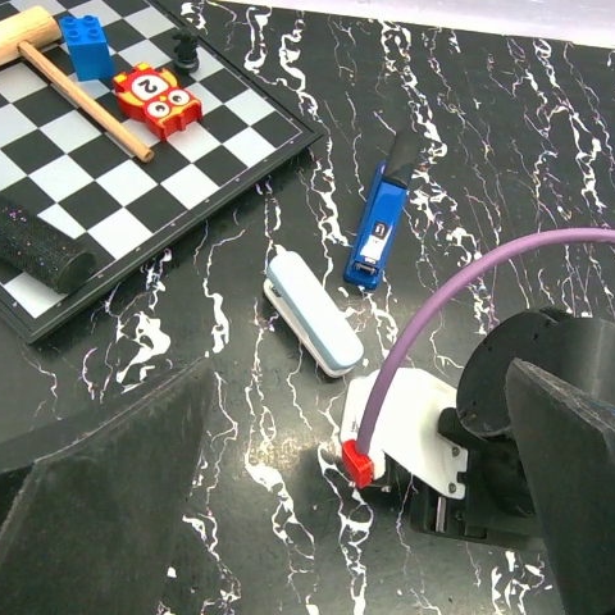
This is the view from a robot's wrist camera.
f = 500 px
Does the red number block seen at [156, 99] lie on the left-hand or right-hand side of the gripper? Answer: Left.
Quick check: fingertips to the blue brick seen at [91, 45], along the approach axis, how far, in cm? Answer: 37.1 centimetres.
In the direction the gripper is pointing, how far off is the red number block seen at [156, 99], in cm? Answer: 34.7 centimetres.
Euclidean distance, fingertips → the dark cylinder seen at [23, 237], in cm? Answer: 31.8 centimetres.
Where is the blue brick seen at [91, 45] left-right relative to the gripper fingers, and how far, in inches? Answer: Left by 9.4 inches.
